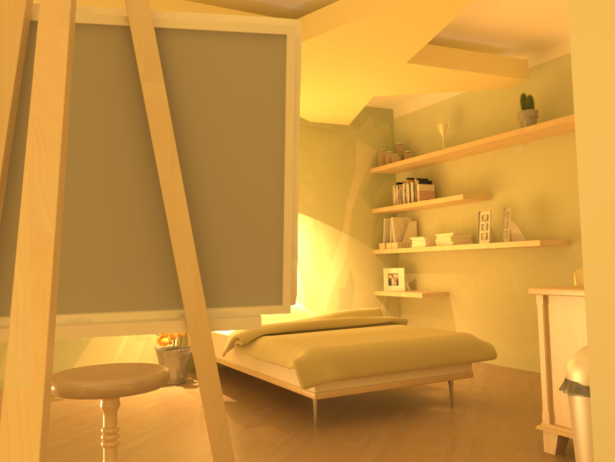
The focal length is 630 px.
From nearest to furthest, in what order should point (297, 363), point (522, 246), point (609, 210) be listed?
1. point (609, 210)
2. point (297, 363)
3. point (522, 246)

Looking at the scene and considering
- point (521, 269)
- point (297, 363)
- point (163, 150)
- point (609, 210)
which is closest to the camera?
point (163, 150)

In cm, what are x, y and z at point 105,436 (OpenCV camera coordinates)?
(-59, 60, 185)

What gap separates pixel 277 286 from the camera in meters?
1.58

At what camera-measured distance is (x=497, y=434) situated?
10.1ft

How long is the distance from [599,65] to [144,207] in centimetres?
143

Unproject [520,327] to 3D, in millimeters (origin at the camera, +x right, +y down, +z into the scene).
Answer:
(1644, 744, 4830)

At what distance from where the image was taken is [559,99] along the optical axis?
449 cm

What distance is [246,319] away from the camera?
60.1 inches

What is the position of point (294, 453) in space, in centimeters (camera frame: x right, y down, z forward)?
(-6, 101, 285)

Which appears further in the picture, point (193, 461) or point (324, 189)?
point (324, 189)

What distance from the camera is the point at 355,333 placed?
383 cm

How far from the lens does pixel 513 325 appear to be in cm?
490

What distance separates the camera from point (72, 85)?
4.58 ft

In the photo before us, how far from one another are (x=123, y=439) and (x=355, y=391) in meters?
1.20

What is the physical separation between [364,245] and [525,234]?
1.72m

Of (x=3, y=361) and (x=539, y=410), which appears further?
(x=3, y=361)

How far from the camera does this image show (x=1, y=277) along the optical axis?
1.43m

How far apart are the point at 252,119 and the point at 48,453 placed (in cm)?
225

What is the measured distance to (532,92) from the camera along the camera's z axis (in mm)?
4714

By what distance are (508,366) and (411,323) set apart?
128 centimetres

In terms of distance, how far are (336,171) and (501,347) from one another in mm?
2207

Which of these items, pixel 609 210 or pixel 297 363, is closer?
pixel 609 210
